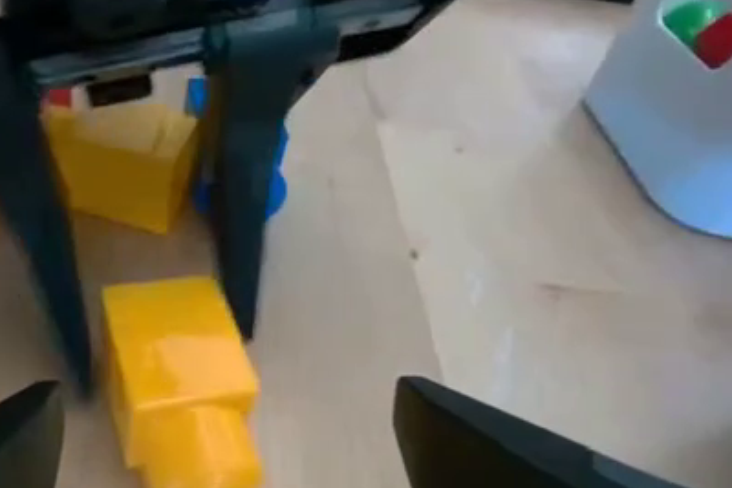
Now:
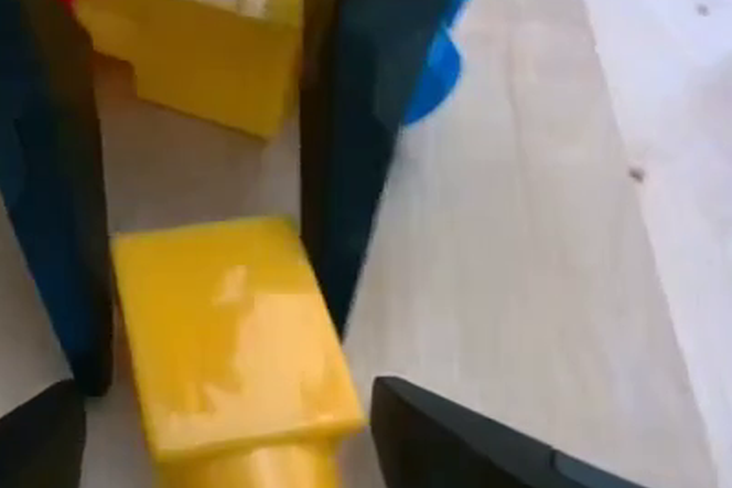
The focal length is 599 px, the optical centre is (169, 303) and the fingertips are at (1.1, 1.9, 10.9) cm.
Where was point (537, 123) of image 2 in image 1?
[348, 222]
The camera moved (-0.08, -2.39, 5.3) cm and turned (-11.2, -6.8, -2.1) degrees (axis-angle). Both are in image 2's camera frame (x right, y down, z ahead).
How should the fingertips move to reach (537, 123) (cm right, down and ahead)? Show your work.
Match in image 1: (348, 222)
Lens distortion: small
Without the rotation = (348, 222) rotated by (11.2, 6.8, 2.1) degrees = (445, 100)
Disparity in x = 445 − 537 = -92 px
Pixels from centre = 445 − 169 = 276 px
Depth = (focal length × move right − pixels from centre × move ahead) / disparity = (599 × (-0.08) − 276 × 5.3) / (-92) = (-47.92 − 1462.8) / (-92) = -1510.72 / (-92) = 16.4 cm
Right of the camera = (x − centre x) × depth / focal length = (537 − 169) × 16.4 / 599 = 10.1 cm
Down from the camera = (y − centre y) × depth / focal length = (123 − 303) × 16.4 / 599 = -4.9 cm
Offset = (right, down, depth) − fingertips = (10.1, -4.9, 16.4) − (1.1, 1.9, 10.9) = (9.0, -6.8, 5.5) cm
Is that point where the fingertips would close? no
